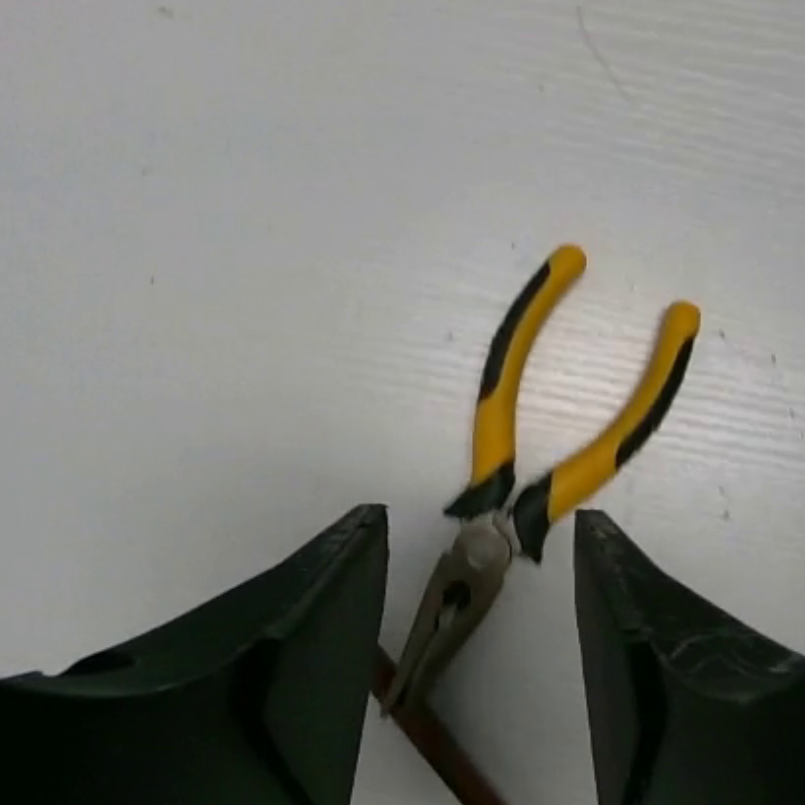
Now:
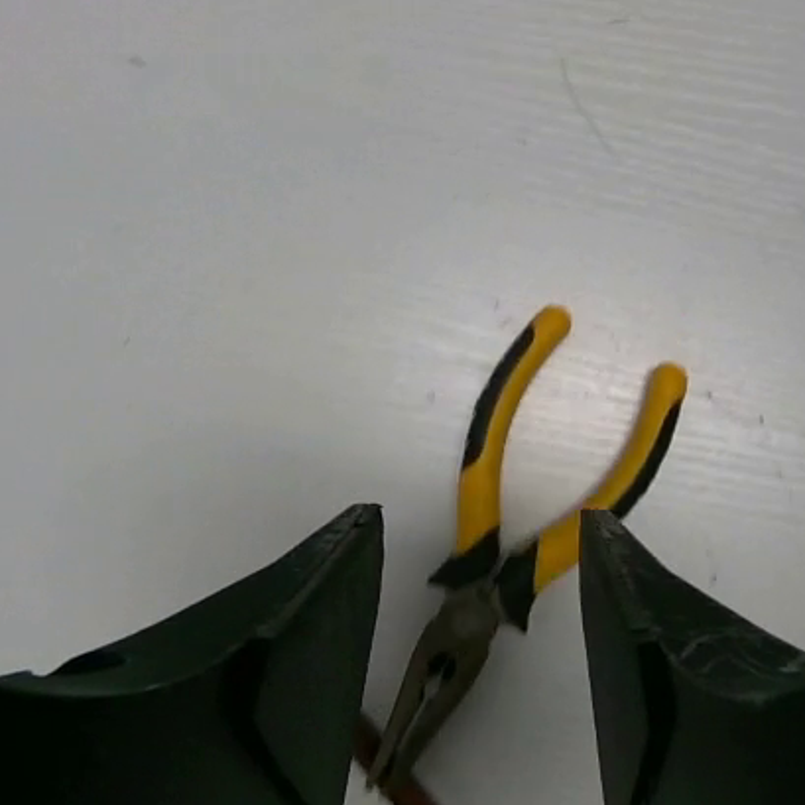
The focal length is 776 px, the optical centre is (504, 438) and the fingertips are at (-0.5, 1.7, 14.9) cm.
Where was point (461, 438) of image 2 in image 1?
[476, 375]
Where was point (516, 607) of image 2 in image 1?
[530, 538]
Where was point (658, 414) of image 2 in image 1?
[671, 351]
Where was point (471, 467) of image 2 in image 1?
[487, 400]
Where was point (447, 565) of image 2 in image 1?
[463, 496]
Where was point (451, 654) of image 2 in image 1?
[466, 584]
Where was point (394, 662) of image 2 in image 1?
[410, 592]
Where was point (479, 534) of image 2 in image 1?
[494, 464]
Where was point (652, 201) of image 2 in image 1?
[667, 146]
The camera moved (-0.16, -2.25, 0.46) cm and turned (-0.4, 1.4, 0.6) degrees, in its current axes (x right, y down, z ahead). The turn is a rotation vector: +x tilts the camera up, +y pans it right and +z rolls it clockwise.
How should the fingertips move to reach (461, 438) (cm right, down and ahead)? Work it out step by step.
Match in image 1: (476, 375)
Lens distortion: small
Corrected for the turn = (476, 375) rotated by (0.4, -1.4, -0.6) degrees = (456, 370)
Shift in y = 370 - 438 = -68 px
Pixels from centre = 370 - 438 = -68 px
Depth = (focal length * move down - pixels from centre * move ahead) / shift = (776 * (-2.25) - (-68) * 0.46) / (-68) = (-1746 - (-31.28)) / (-68) = -1714.72 / (-68) = 25.2 cm
Right of the camera = (x - centre x) * depth / focal length = (461 - 504) * 25.2 / 776 = -1.4 cm
Down from the camera = (y - centre y) * depth / focal length = (438 - 438) * 25.2 / 776 = 0.0 cm
Offset = (right, down, depth) - fingertips = (-1.4, 0.0, 25.2) - (-0.5, 1.7, 14.9) = (-0.9, -1.7, 10.3) cm
Between the fingers? no
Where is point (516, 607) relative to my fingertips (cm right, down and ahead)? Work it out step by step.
Match in image 1: (530, 538)
Lens distortion: small
Corrected for the turn = (530, 538) rotated by (0.4, -1.4, -0.6) degrees = (512, 532)
Shift in y = 532 - 607 = -75 px
Pixels from centre = 532 - 438 = 94 px
Depth = (focal length * move down - pixels from centre * move ahead) / shift = (776 * (-2.25) - 94 * 0.46) / (-75) = (-1746 - 43.24) / (-75) = -1789.24 / (-75) = 23.9 cm
Right of the camera = (x - centre x) * depth / focal length = (516 - 504) * 23.9 / 776 = 0.4 cm
Down from the camera = (y - centre y) * depth / focal length = (607 - 438) * 23.9 / 776 = 5.2 cm
Offset = (right, down, depth) - fingertips = (0.4, 5.2, 23.9) - (-0.5, 1.7, 14.9) = (0.9, 3.5, 9.0) cm
Between the fingers? no
